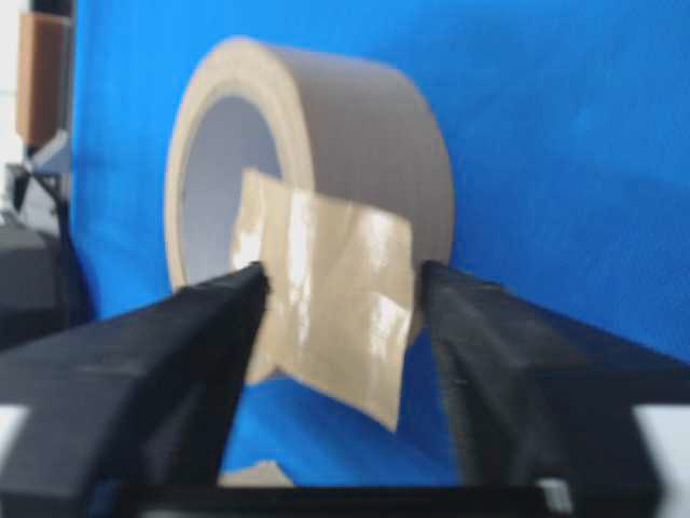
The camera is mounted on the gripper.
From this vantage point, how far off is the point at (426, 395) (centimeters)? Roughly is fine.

Estimated at 21 cm.

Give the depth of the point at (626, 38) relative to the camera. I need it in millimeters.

About 155 mm from the camera.

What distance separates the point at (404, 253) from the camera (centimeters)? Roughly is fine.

Depth: 15 cm.

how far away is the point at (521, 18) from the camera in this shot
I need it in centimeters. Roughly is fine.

Its depth is about 18 cm.

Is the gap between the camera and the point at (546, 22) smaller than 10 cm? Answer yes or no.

no

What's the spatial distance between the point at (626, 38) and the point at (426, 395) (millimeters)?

112 mm or so.

